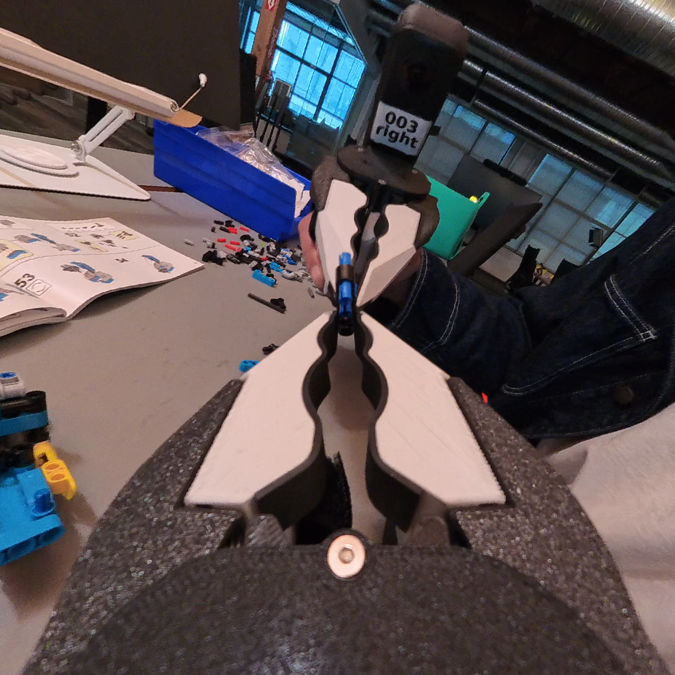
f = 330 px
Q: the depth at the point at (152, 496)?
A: roughly 2.5 inches
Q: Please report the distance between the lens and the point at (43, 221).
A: roughly 13.4 inches
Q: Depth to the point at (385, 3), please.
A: roughly 185.2 inches
